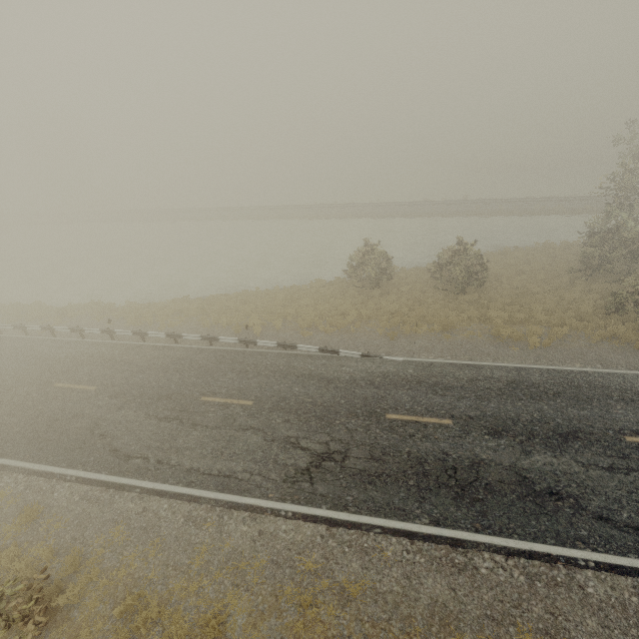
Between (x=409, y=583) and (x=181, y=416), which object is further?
(x=181, y=416)

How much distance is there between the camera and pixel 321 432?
11.1m

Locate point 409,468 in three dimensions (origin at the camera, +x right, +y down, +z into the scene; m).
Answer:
(2.77, 4.57, 9.78)

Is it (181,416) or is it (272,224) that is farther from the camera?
(272,224)

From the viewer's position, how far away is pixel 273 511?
911cm

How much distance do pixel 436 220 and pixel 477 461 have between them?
32.2 meters

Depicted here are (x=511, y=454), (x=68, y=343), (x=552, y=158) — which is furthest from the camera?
(x=552, y=158)

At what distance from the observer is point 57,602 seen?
24.0 ft

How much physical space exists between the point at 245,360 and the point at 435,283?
13476mm

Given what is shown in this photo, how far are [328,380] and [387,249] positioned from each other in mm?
19204

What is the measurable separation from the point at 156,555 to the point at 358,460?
6.08 meters

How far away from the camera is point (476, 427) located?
10.8 metres

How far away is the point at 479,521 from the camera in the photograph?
841cm

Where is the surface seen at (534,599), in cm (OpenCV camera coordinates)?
(480, 625, 713)

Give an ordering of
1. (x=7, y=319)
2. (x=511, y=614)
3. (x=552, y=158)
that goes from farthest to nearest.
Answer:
(x=552, y=158), (x=7, y=319), (x=511, y=614)

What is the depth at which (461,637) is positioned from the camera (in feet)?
21.7

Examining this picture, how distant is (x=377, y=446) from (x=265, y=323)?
32.7 feet

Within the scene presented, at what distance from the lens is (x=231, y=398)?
12.9m

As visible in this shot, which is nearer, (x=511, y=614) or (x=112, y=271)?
(x=511, y=614)
